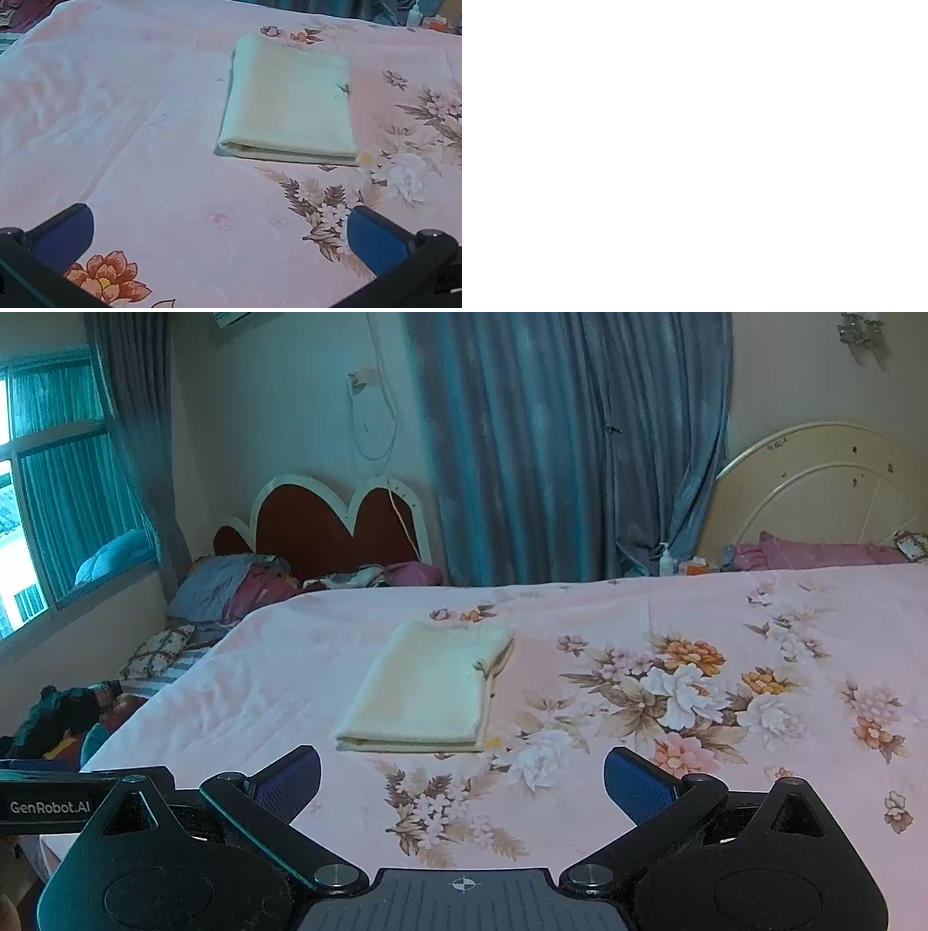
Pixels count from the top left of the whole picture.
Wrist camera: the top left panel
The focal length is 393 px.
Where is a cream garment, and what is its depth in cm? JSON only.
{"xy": [291, 101], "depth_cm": 54.5}
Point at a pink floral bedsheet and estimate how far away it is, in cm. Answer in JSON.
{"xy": [106, 126], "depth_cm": 53.2}
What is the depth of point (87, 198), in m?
0.423
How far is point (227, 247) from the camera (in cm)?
38.1
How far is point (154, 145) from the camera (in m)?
0.508
